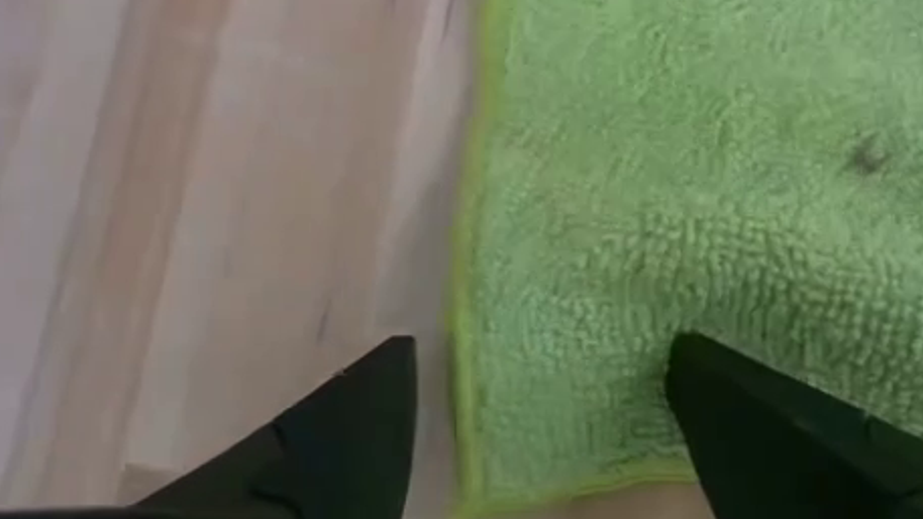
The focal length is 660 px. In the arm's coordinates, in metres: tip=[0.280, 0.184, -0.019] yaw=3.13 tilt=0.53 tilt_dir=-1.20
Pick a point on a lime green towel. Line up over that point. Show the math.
Lime green towel: pixel (812, 146)
Where the gripper would land: (565, 363)
Error right in the picture: about 0.038 m
Error up in the picture: about 0.031 m
Picture right, in the arm's axes = (cos(yaw), sin(yaw)) = (cos(3.13), sin(3.13)) = (-1.000, 0.012)
Picture up, in the arm's axes = (-sin(yaw), cos(yaw)) = (-0.012, -1.000)
Move = error right * picture right + error up * picture up = 0.038 * (-1.000, 0.012) + 0.031 * (-0.012, -1.000) = (-0.038, -0.031) m
Goal = tip + move = (0.280, 0.184) + (-0.038, -0.031) = (0.242, 0.153) m
Distance to move = sqrt((-0.038)^2 + (-0.031)^2) = 0.049 m
Lined up before moving (within 0.02 m)? 0.049 >= 0.02, so no
